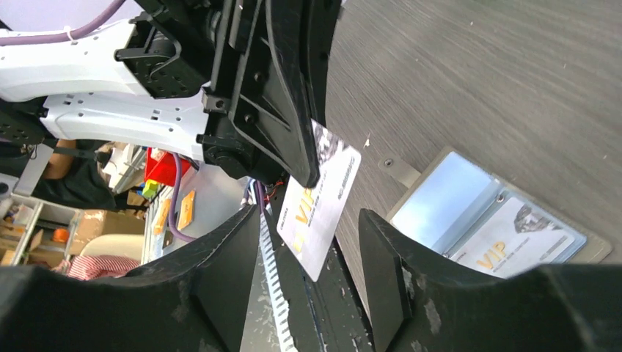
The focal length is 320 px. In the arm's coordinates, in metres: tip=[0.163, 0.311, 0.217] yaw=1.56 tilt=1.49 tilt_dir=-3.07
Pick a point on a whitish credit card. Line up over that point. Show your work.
Whitish credit card: at (314, 205)
Spot straight below the gripper: (469, 290)
Error right in the image: about -0.018 m
Error up in the image: about 0.020 m
Image right, in the arm's axes = (cos(yaw), sin(yaw)) = (cos(1.56), sin(1.56)) = (0.011, 1.000)
Image up, in the arm's axes = (-sin(yaw), cos(yaw)) = (-1.000, 0.011)
Move = error right * image right + error up * image up = -0.018 * (0.011, 1.000) + 0.020 * (-1.000, 0.011) = (-0.020, -0.018) m
New position = tip + move = (0.163, 0.311) + (-0.020, -0.018) = (0.143, 0.293) m
Length of the move = sqrt((-0.020)^2 + (-0.018)^2) = 0.027 m
Lined up already (within 0.02 m)? 0.027 >= 0.02, so no
